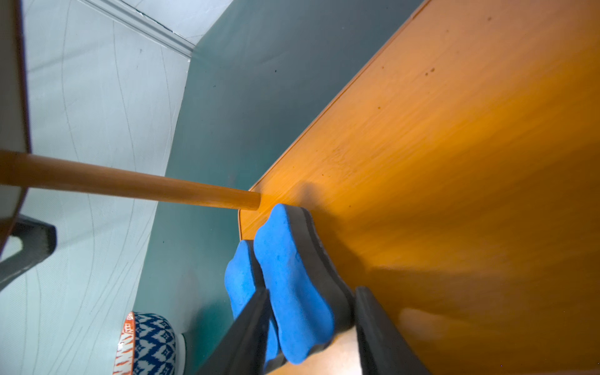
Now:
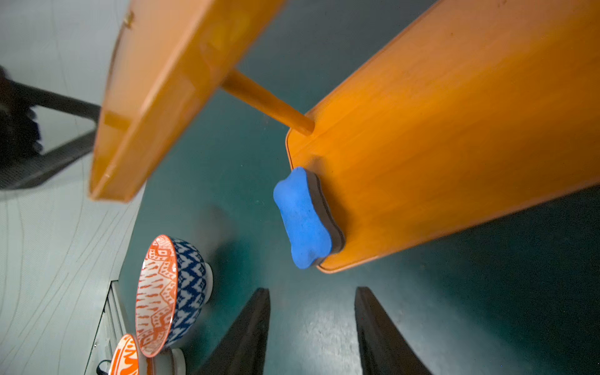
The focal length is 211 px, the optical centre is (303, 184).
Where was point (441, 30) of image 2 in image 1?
[369, 101]
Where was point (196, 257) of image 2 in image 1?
[161, 338]
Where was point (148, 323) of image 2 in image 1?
out of view
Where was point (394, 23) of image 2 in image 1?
[330, 86]
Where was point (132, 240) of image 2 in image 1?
[139, 289]
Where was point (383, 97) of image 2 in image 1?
[317, 177]
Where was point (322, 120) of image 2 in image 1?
[266, 194]
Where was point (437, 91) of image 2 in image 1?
[365, 179]
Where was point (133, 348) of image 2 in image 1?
out of view
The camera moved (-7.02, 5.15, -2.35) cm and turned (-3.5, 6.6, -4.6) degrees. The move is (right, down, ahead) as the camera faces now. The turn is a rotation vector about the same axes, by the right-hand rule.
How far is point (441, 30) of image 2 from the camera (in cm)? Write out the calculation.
In image 1: (369, 101)
Lens distortion: small, but non-square pixels can throw off triangulation
Depth: about 15.1 cm
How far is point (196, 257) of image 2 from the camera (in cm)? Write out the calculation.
In image 1: (161, 338)
Lens distortion: small, but non-square pixels can throw off triangulation
Depth: about 24.4 cm
